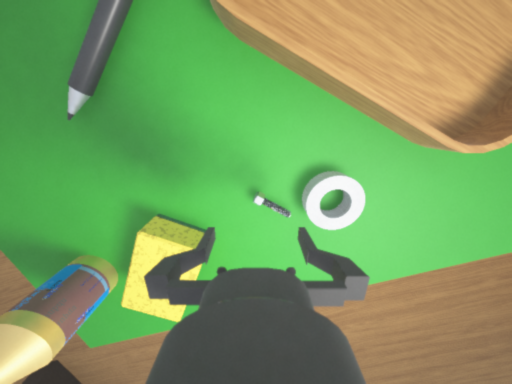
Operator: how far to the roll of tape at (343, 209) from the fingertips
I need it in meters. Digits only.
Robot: 0.102
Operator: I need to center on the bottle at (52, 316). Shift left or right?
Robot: left
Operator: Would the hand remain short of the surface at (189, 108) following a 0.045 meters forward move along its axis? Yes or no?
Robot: yes
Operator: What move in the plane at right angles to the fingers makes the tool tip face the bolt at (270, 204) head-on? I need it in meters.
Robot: right: 0.014 and up: 0.004
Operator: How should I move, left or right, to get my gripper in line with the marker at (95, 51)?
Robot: left
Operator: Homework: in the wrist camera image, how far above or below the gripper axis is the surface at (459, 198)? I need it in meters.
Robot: up: 0.007
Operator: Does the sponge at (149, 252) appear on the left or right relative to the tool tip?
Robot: left
